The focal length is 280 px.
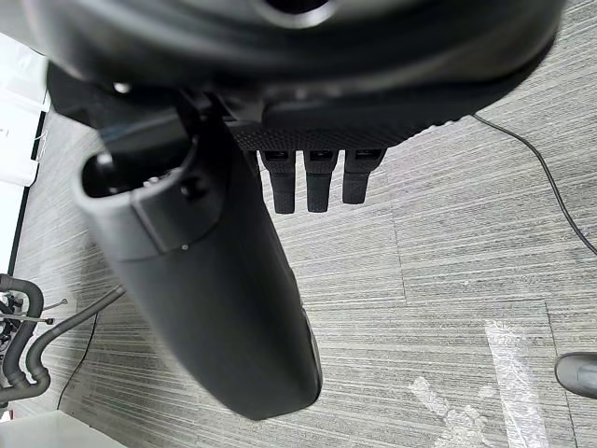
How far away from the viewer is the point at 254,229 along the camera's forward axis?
61mm

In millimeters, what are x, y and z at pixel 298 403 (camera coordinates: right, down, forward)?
(-1, 52, 82)

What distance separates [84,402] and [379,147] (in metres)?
1.861

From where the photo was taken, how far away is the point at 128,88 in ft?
0.163

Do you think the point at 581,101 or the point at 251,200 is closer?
the point at 251,200

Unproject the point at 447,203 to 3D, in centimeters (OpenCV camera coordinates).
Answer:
(30.8, -4.8, 59.7)

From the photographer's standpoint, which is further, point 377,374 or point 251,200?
point 377,374

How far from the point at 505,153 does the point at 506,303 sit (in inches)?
11.38

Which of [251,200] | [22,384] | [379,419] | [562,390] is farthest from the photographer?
[22,384]

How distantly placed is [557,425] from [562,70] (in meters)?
0.630

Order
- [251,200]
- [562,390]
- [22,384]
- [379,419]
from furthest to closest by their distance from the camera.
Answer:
[22,384], [379,419], [562,390], [251,200]

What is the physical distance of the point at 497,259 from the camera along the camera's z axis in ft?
1.748

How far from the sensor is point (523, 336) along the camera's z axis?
1.620 ft

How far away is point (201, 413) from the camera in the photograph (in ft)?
2.968

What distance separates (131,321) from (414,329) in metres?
1.190

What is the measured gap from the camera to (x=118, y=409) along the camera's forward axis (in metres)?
1.180

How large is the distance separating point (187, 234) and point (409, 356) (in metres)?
0.656

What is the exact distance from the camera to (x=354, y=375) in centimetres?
65.2

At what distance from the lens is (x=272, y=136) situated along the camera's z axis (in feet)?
0.243

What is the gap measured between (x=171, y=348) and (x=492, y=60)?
3.48 inches

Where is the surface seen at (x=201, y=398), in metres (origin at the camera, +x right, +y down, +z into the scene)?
(-0.330, 0.561, 0.915)

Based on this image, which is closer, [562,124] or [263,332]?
[263,332]

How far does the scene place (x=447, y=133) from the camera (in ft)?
2.021
